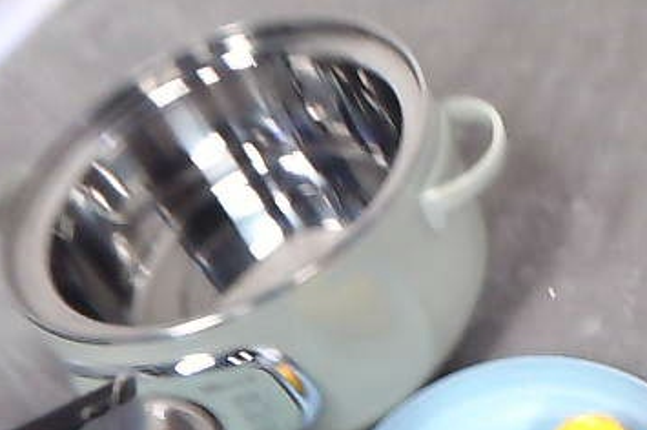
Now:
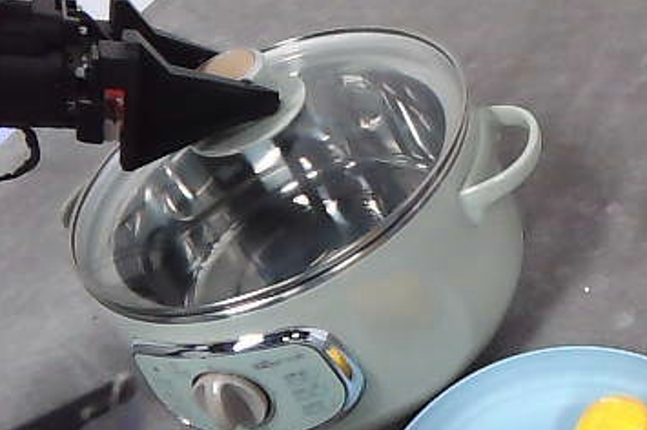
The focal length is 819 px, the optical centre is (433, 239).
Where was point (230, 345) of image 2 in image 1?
[175, 367]
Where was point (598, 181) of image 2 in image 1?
[564, 176]
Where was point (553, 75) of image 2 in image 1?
[516, 59]
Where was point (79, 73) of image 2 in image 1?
moved
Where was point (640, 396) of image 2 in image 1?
[610, 411]
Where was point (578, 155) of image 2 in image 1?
[543, 148]
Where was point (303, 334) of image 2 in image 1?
[254, 355]
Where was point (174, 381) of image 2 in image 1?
hidden
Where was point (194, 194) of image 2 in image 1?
[130, 192]
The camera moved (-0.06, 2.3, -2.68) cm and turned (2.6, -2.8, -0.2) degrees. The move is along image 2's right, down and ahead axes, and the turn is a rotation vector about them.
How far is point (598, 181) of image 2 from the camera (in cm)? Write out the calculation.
In image 1: (564, 176)
Lens distortion: small
With the camera's turn undone = (564, 176) rotated by (-2.6, 2.8, 0.2) degrees = (605, 213)
Parallax in y = 213 - 181 = 32 px
Pixels from centre = 213 - 239 = -26 px
Depth = (focal length × move down - pixels from centre × move ahead) / parallax = (819 × 2.3 - (-26) × (-2.68)) / 32 = (1883.7 - 69.68) / 32 = 1814.02 / 32 = 56.7 cm
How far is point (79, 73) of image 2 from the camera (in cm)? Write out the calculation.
In image 1: it moved, so can't triangulate
Estimated depth ≈ 36.9 cm
